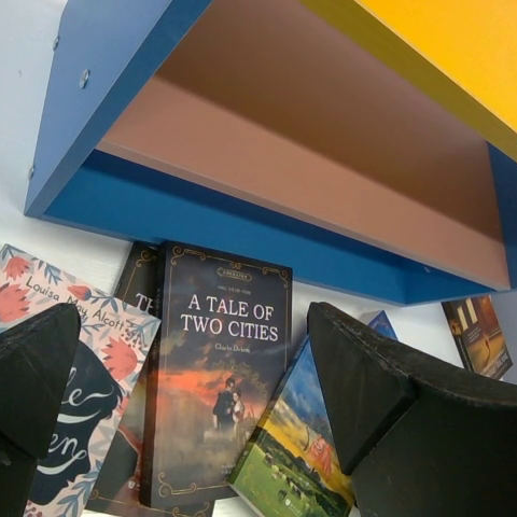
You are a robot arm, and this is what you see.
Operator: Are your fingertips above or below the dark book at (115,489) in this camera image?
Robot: above
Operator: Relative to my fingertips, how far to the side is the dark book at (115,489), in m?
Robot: 0.064 left
